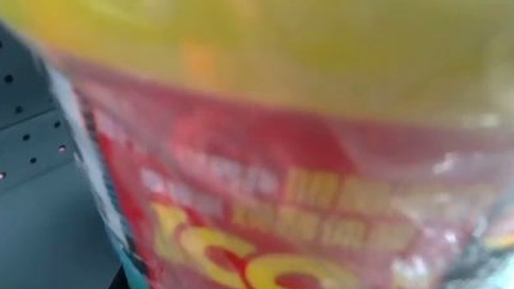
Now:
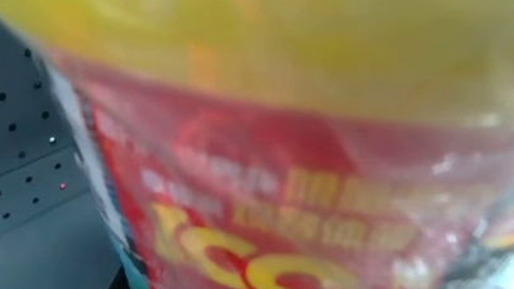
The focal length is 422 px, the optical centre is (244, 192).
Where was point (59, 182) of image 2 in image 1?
[58, 143]
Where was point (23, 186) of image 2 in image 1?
[20, 144]
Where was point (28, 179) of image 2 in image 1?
[26, 137]
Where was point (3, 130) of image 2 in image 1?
out of view
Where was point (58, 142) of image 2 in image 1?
hidden
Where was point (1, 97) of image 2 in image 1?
out of view
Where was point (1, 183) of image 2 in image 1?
out of view
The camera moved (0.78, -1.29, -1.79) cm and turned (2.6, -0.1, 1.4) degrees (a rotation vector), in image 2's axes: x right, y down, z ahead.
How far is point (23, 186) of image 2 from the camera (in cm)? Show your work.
Match in image 1: (20, 144)
Lens distortion: small
With the camera's turn undone = (20, 144) rotated by (-2.6, 0.1, -1.4) degrees = (21, 169)
Disparity in y = 169 - 186 = -17 px
Pixels from centre = 169 - 192 = -23 px
Depth = (focal length · move down - pixels from centre · move ahead) / disparity = (422 · (-1.29) - (-23) · (-1.79)) / (-17) = (-544.38 - 41.17) / (-17) = -585.55 / (-17) = 34.4 cm
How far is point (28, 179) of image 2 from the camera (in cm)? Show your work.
Match in image 1: (26, 137)
Lens distortion: small
With the camera's turn undone = (26, 137) rotated by (-2.6, 0.1, -1.4) degrees = (27, 162)
Disparity in y = 162 - 179 = -17 px
Pixels from centre = 162 - 192 = -30 px
Depth = (focal length · move down - pixels from centre · move ahead) / disparity = (422 · (-1.29) - (-30) · (-1.79)) / (-17) = (-544.38 - 53.7) / (-17) = -598.08 / (-17) = 35.2 cm
